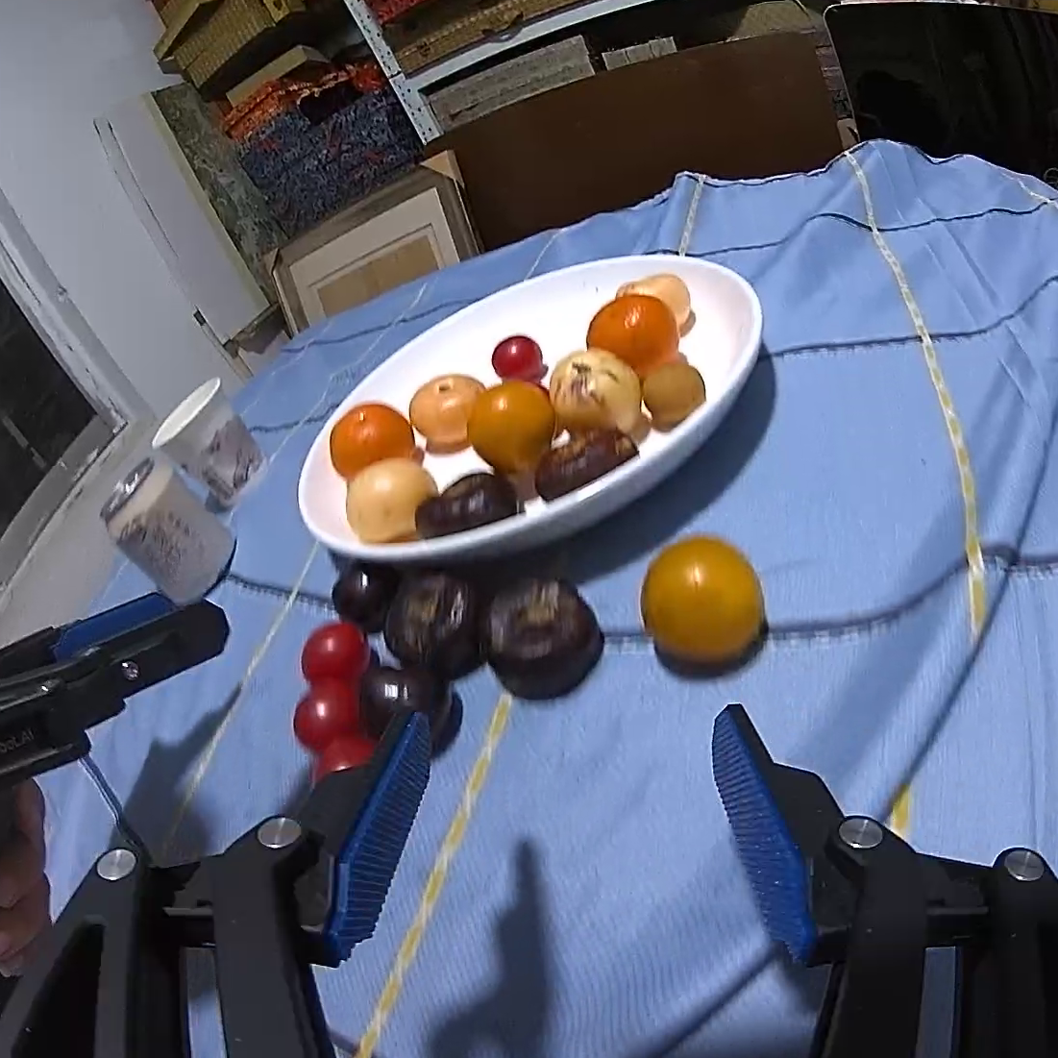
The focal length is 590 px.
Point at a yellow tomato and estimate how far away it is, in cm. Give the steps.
Location: (702, 598)
Edges: (646, 631), (759, 579)
Size in pixels = √((759 − 646)² + (631 − 579)²) = 124 px
True size ≈ 3.7 cm
Distance = focal length × true size / size in pixels = 590 × 3.7 / 124 = 17.6 cm
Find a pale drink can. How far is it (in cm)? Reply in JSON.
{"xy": [167, 537], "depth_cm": 30.8}
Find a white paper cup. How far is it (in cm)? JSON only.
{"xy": [210, 446], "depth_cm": 37.2}
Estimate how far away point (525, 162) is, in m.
1.076
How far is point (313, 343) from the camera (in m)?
0.626
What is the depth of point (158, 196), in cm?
103.3
